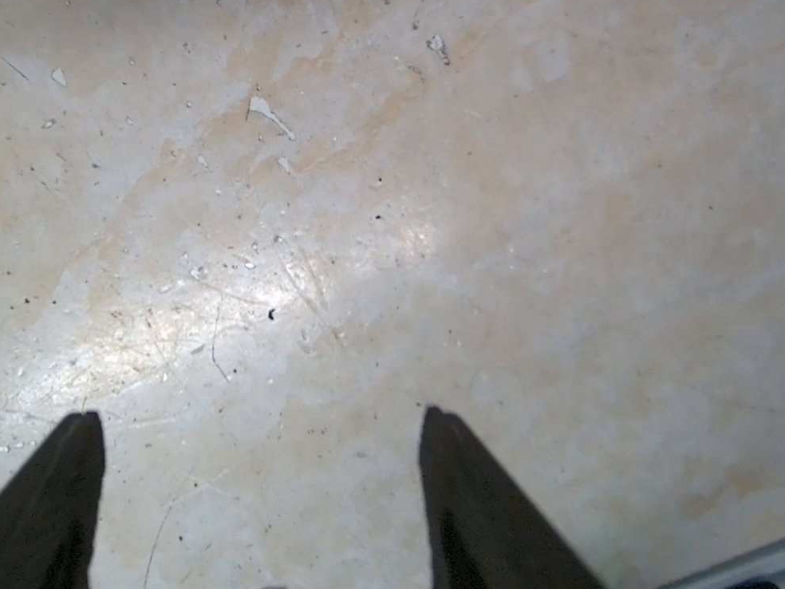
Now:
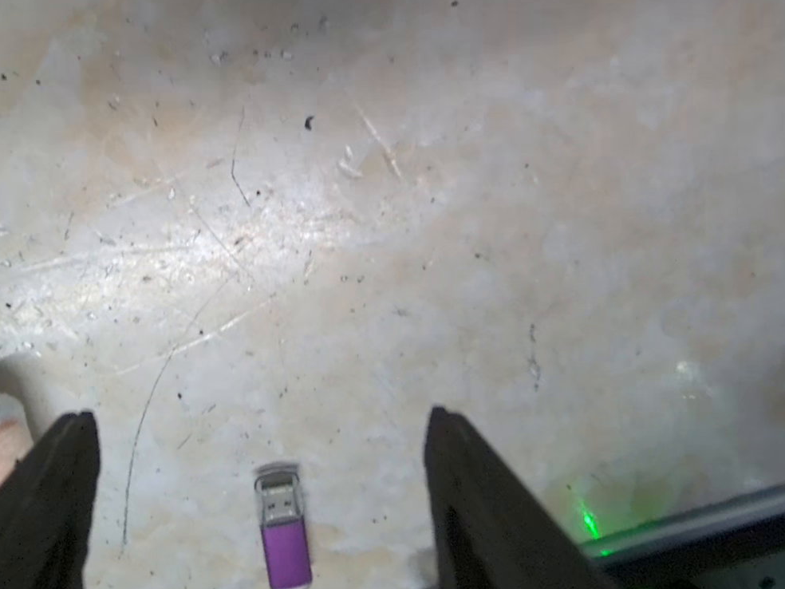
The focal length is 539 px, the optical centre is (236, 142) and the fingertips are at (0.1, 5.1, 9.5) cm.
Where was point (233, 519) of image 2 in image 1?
out of view
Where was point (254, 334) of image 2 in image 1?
[239, 482]
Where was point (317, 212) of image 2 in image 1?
[284, 381]
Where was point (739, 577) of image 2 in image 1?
out of view
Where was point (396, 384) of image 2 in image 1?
[362, 513]
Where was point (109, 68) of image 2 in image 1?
[110, 287]
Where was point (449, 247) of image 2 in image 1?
[394, 400]
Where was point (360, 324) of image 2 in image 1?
[327, 467]
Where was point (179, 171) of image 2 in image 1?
[169, 359]
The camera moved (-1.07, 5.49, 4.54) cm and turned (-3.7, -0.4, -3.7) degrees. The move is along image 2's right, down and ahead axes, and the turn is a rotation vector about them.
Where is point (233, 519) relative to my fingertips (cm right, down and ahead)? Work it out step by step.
Same point in image 1: out of view, so can't triangulate
Depth by eye: about 20.9 cm
Right of the camera: about -0.2 cm
Down from the camera: about 13.7 cm
From the fingertips = (right, down, depth) - fingertips = (-0.2, 13.7, 20.9) - (0.1, 5.1, 9.5) = (-0.3, 8.6, 11.4) cm
Would the fingertips close on that exact spot? no
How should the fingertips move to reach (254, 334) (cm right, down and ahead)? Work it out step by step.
Same point in image 1: (239, 482)
Lens distortion: small, but non-square pixels can throw off triangulation
Depth by eye: about 18.7 cm
Right of the camera: about 0.6 cm
Down from the camera: about 6.2 cm
From the fingertips = (right, down, depth) - fingertips = (0.6, 6.2, 18.7) - (0.1, 5.1, 9.5) = (0.5, 1.1, 9.2) cm
Would the fingertips close on that exact spot? no
